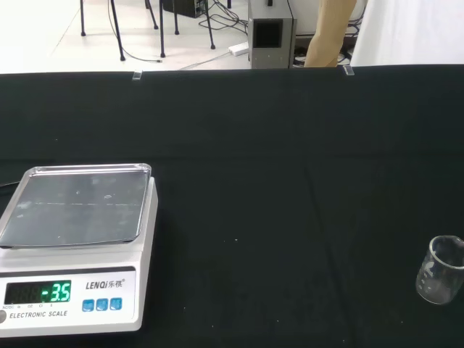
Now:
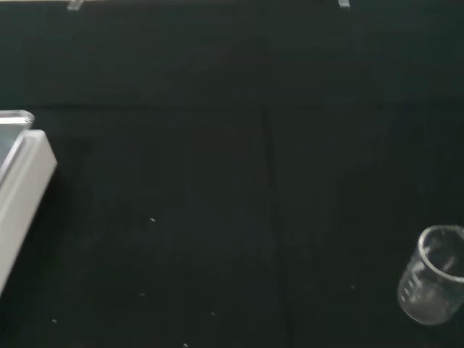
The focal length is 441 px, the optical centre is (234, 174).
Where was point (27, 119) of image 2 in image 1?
[147, 169]
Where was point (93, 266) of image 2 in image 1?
[200, 272]
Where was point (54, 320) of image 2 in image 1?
[184, 308]
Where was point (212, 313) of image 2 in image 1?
[290, 301]
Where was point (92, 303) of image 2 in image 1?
[205, 296]
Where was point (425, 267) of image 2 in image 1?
[435, 263]
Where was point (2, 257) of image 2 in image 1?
[146, 264]
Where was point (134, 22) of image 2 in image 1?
[189, 91]
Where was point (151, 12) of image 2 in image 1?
[200, 82]
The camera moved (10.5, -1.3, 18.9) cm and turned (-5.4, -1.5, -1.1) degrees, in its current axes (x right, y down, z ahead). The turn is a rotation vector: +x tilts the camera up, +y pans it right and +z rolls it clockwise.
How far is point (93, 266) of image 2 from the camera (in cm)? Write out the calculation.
Match in image 1: (200, 272)
Lens distortion: small
With the camera's turn undone = (200, 272) rotated by (5.4, 1.5, 1.1) degrees = (211, 228)
Shift in x = 211 - 93 = 118 px
Pixels from centre = 211 - 234 = -23 px
Depth = (focal length · move right - pixels from centre · move ahead) / shift = (441 · 10.5 - (-23) · 18.9) / 118 = (4630.5 - (-434.7)) / 118 = 5065.2 / 118 = 42.9 cm
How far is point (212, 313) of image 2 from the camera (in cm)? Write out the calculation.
Match in image 1: (290, 301)
Lens distortion: small
With the camera's turn undone = (290, 301) rotated by (5.4, 1.5, 1.1) degrees = (298, 259)
Shift in x = 298 - 212 = 86 px
Pixels from centre = 298 - 234 = 64 px
Depth = (focal length · move right - pixels from centre · move ahead) / shift = (441 · 10.5 - 64 · 18.9) / 86 = (4630.5 - 1209.6) / 86 = 3420.9 / 86 = 39.8 cm
